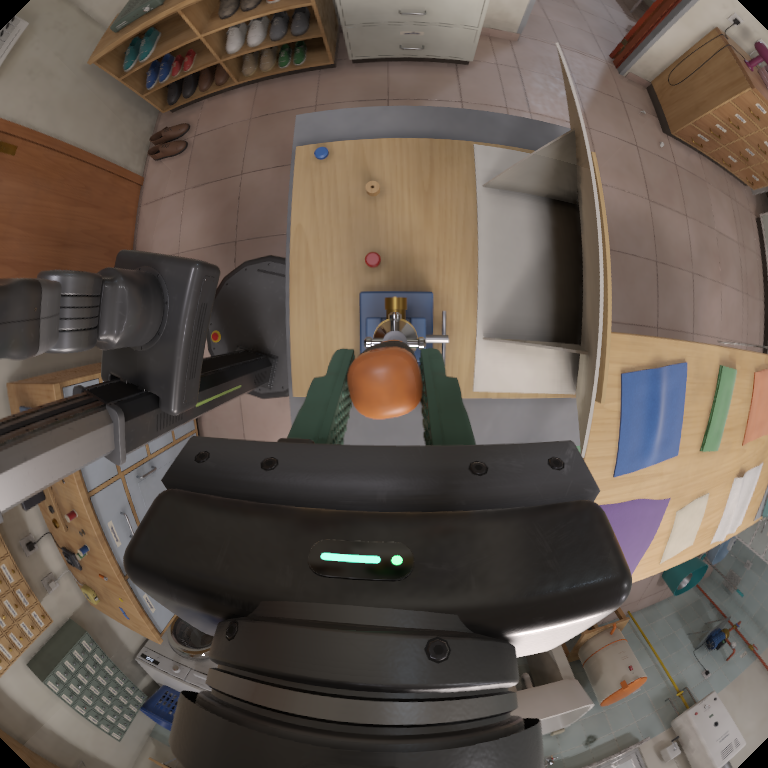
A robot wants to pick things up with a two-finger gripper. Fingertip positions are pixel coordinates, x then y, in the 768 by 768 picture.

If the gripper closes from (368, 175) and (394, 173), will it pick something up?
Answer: No

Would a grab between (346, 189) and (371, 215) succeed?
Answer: No

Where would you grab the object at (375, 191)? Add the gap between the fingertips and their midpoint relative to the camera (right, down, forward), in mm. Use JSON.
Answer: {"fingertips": [[360, 193], [386, 187]], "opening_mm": 42, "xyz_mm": [-17, -305, 430]}

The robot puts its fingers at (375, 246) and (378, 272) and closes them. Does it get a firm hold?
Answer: Yes

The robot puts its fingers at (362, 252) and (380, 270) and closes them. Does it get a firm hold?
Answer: Yes

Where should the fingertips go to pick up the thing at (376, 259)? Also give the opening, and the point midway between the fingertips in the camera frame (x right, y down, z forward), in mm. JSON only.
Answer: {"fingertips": [[358, 266], [387, 253]], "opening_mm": 47, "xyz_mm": [-17, -188, 453]}

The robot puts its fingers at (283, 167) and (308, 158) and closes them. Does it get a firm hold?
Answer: No

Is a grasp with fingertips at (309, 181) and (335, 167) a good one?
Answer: No

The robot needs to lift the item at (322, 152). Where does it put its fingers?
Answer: [[309, 160], [335, 148]]

